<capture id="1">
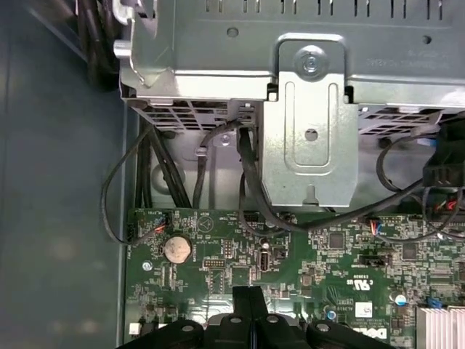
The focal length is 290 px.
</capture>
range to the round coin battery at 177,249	0.22 m
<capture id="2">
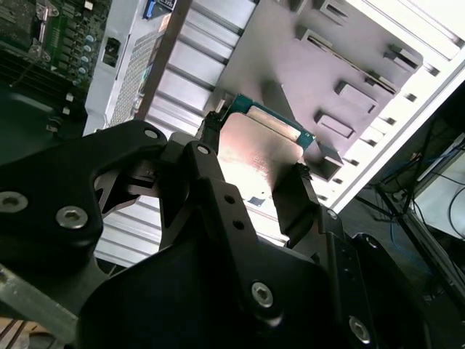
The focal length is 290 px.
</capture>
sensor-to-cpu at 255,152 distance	0.14 m
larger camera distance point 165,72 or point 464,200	point 464,200
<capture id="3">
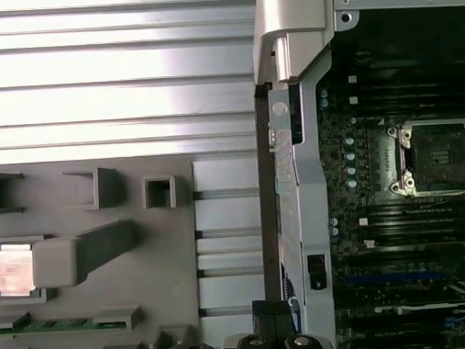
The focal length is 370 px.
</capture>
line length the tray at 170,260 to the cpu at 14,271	0.15 m
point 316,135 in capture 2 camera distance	0.42 m
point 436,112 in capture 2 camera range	1.26 m
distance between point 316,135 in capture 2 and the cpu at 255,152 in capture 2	0.30 m
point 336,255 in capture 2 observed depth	0.09 m
